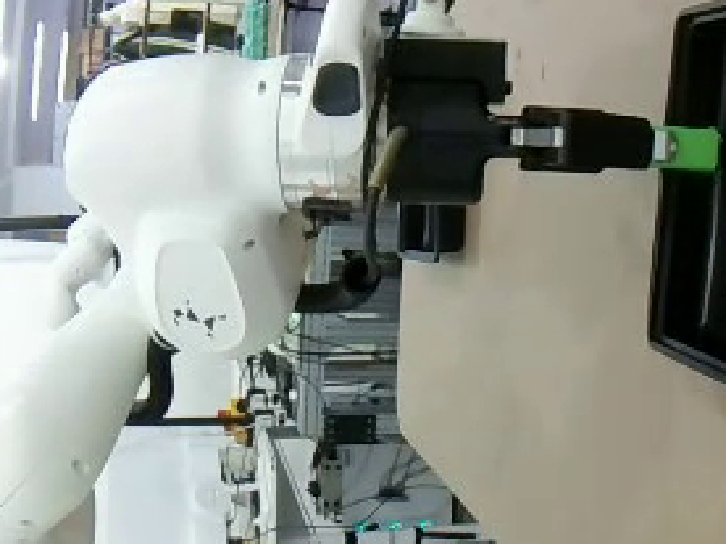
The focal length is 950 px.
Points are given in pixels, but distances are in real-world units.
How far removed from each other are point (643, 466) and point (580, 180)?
8.62 inches

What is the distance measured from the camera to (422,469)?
359.9 cm

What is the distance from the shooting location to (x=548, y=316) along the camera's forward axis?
28.43 inches

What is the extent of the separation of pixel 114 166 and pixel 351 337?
2404mm

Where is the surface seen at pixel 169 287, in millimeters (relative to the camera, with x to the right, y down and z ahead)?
(-103, 7, 497)

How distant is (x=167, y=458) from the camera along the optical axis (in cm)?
286.0

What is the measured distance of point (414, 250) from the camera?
1.006 meters

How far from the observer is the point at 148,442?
2887mm

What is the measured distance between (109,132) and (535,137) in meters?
0.222

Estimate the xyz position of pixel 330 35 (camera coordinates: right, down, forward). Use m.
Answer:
(-0.017, -0.112, 0.441)

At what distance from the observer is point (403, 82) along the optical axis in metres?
0.475

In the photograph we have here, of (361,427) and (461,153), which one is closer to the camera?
(461,153)

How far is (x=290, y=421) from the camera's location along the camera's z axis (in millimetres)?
2993

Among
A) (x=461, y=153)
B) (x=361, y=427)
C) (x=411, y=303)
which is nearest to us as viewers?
(x=461, y=153)

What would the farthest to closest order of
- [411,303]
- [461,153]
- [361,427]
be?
[361,427] > [411,303] > [461,153]

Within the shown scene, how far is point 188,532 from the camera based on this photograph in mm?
2733

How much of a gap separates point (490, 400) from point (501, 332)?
0.064m

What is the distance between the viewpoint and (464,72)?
48.0cm

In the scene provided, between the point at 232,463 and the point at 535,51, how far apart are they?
2.329m

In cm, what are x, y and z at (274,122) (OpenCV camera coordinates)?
(-4.4, -7.4, 46.5)

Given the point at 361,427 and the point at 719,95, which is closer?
the point at 719,95

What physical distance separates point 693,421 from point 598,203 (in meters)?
0.186
